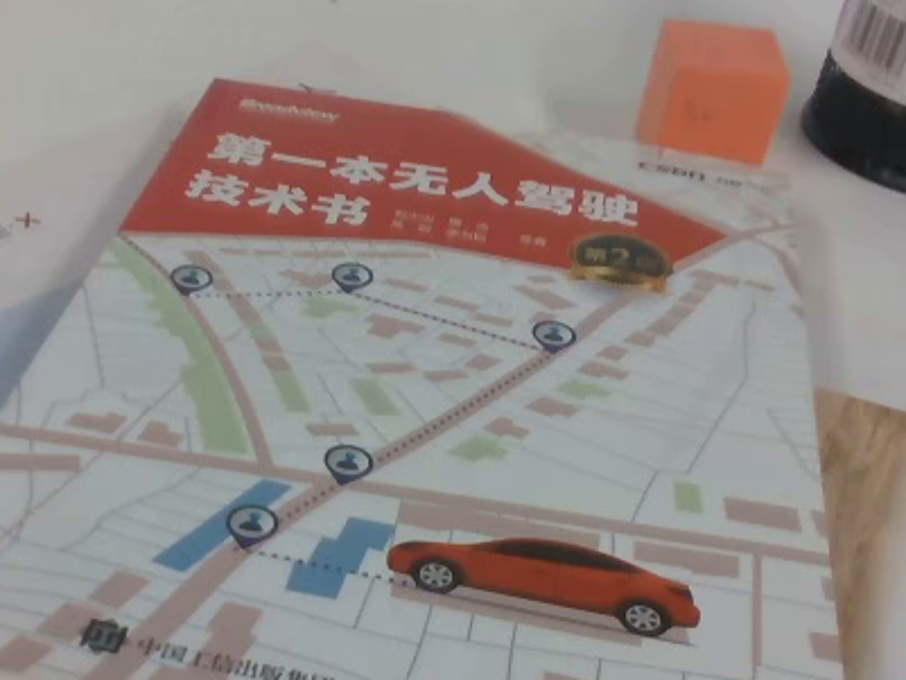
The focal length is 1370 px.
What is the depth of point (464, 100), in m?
0.487
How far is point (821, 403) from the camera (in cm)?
35.3
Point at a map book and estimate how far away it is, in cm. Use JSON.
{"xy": [389, 500], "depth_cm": 30.4}
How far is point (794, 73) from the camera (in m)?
0.503
